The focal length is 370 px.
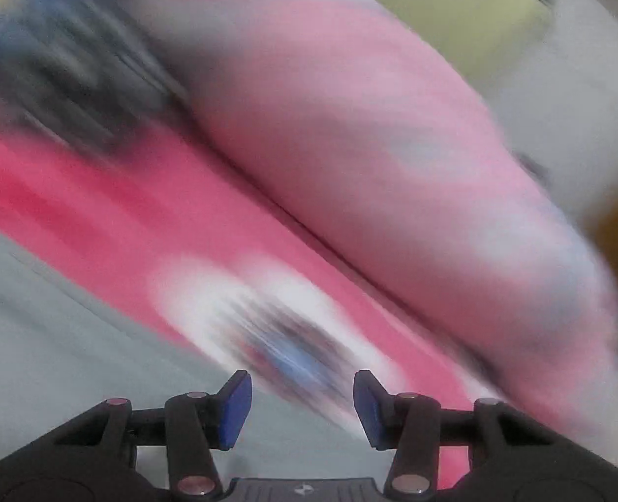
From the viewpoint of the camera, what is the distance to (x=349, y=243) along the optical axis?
1.481 feet

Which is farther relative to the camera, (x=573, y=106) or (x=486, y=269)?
(x=573, y=106)

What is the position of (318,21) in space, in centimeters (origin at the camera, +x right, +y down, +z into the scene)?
(1.2, -29.5, 40.4)

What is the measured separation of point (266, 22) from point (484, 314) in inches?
18.34

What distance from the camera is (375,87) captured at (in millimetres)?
407

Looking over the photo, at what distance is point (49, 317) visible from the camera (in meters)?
0.205

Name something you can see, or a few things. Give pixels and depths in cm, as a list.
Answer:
- grey garment (12, 348): 17.0 cm

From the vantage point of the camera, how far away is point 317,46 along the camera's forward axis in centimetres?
40.1

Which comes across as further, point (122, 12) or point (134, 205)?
point (122, 12)

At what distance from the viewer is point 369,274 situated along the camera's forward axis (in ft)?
1.538

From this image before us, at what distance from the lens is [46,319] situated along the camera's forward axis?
0.201m

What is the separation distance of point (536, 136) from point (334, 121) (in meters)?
2.039

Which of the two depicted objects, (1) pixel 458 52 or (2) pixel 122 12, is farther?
(1) pixel 458 52

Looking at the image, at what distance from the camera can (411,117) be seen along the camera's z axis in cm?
41.4

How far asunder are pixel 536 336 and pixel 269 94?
1.555 ft

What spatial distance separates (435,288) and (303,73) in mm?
307

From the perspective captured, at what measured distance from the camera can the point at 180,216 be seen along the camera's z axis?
379mm

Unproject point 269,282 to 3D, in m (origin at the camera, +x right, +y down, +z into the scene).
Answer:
(-0.042, 0.033, 0.387)
